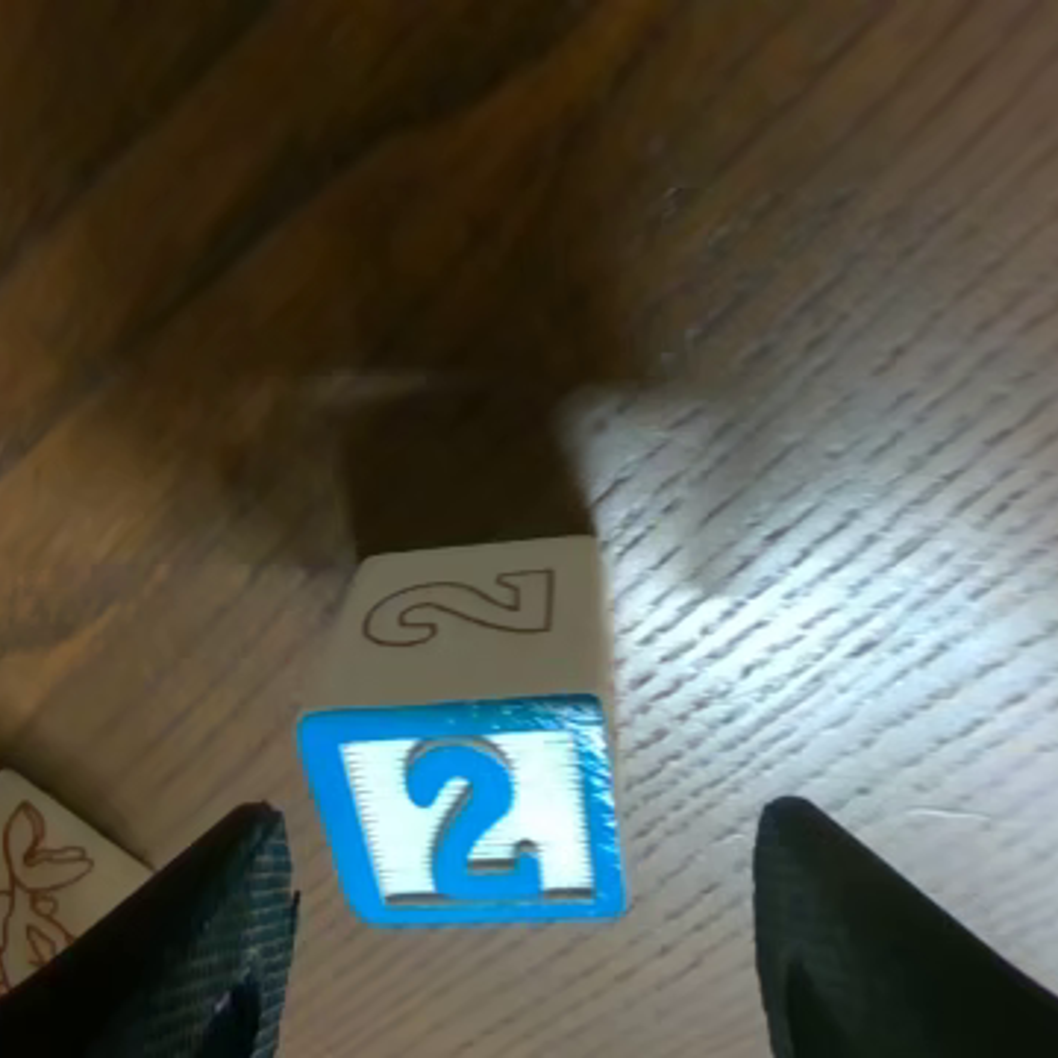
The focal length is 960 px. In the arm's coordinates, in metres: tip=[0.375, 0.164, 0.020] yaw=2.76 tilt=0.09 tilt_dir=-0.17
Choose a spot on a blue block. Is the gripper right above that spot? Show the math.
Blue block: at (456, 783)
Spot straight below the gripper: (509, 874)
Offset right in the image ≈ -0.005 m
Offset up in the image ≈ 0.012 m
Image right, in the arm's axes = (cos(yaw), sin(yaw)) = (cos(2.76), sin(2.76)) = (-0.928, 0.372)
Image up, in the arm's axes = (-sin(yaw), cos(yaw)) = (-0.372, -0.928)
Move = offset right × image right + offset up × image up = -0.005 × (-0.928, 0.372) + 0.012 × (-0.372, -0.928) = (0.000, -0.013) m
Goal = tip + move = (0.375, 0.164) + (0.000, -0.013) = (0.375, 0.151) m
Distance to move = √(0.000² + (-0.013)²) = 0.013 m
Lined up (within 0.02 m)? 0.013 < 0.02, so yes
